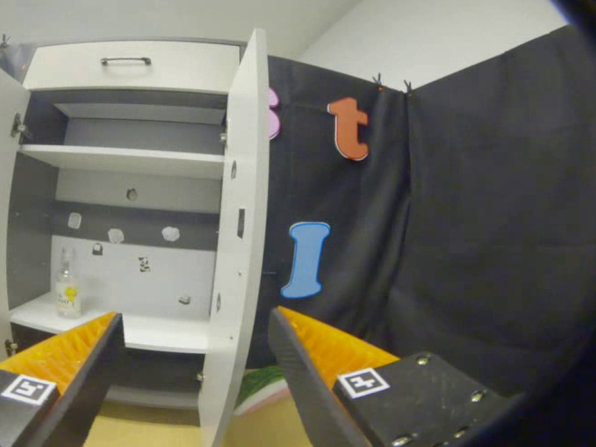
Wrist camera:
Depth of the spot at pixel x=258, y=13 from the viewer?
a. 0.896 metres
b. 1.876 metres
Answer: b
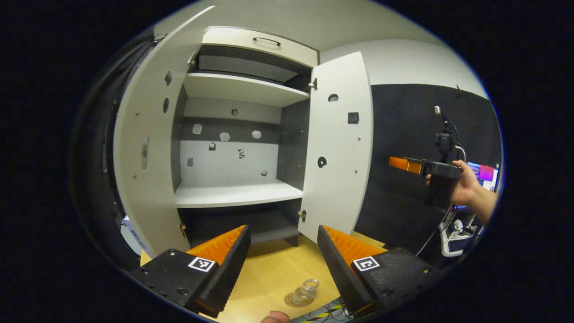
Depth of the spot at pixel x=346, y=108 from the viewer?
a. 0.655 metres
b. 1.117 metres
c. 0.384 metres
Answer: c
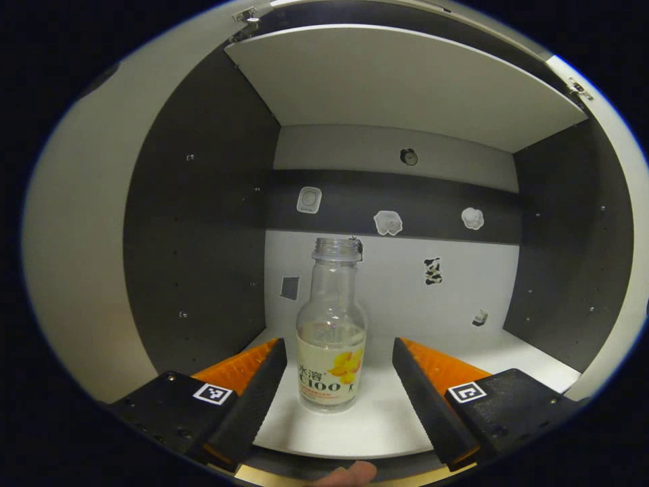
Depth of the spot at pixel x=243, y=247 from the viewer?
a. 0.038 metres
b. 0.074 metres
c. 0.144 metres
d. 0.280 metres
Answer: d
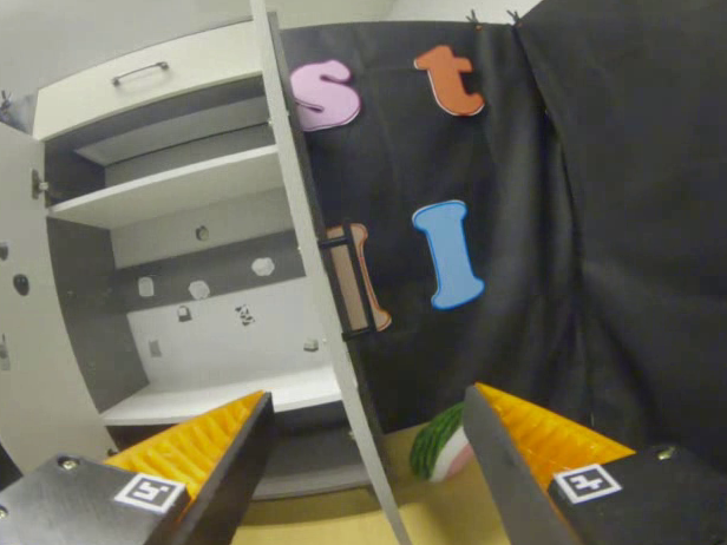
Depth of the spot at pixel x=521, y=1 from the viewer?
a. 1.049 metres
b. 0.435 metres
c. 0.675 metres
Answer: a
